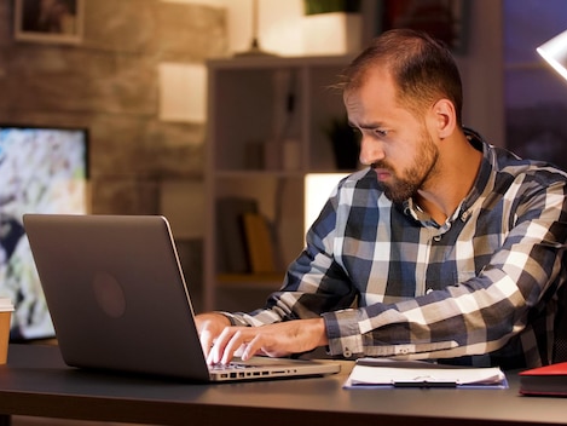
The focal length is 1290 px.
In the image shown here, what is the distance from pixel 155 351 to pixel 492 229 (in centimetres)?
75

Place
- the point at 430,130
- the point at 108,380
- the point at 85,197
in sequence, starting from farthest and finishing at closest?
the point at 85,197, the point at 430,130, the point at 108,380

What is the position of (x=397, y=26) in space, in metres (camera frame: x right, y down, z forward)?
(0.39, -0.64, 4.43)

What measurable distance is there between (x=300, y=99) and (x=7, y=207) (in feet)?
3.79

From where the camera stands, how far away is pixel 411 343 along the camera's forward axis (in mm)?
1986

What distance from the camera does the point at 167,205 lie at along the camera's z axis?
481 cm

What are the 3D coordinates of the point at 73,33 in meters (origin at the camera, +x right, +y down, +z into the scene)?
(-0.73, -0.62, 4.47)

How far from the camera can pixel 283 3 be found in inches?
191

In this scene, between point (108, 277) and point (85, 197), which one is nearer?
point (108, 277)

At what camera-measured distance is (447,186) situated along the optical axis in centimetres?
235

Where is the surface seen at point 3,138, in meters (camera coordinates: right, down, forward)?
(-0.86, -0.23, 3.96)

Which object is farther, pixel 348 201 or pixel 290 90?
pixel 290 90

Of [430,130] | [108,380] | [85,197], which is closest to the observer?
[108,380]

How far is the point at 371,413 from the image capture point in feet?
4.78

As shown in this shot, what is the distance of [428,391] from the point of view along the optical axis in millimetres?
1670

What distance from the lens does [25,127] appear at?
403 cm

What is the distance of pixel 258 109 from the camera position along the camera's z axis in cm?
465

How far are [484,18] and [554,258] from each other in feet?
7.72

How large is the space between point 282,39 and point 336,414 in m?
3.48

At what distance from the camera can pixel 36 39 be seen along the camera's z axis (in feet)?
14.3

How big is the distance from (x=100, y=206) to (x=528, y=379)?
10.2ft

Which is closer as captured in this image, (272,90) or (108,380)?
(108,380)

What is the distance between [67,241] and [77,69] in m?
2.71
